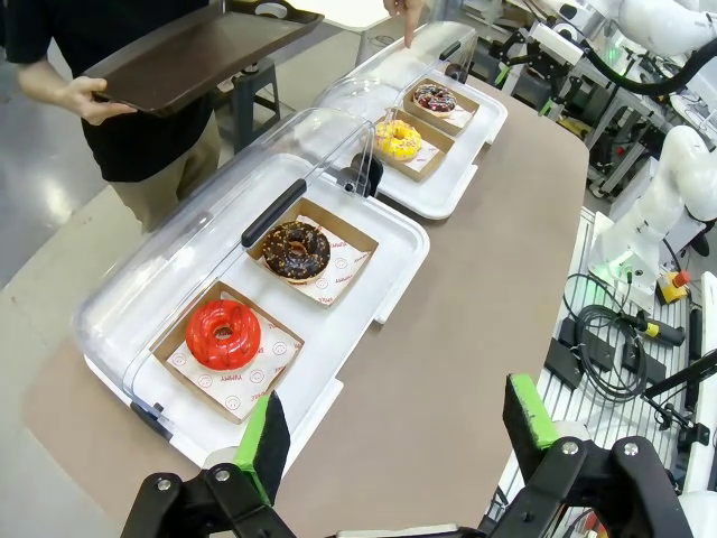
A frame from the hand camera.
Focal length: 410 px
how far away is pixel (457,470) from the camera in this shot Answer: 46.6 centimetres or so.
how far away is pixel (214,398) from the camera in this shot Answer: 44.6 centimetres or so.
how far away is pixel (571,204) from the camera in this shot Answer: 76.8 centimetres or so.
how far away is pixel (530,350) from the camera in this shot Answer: 57.4 centimetres or so.
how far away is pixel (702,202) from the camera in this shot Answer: 58.2 centimetres or so.
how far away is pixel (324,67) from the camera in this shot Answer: 241.5 centimetres or so.
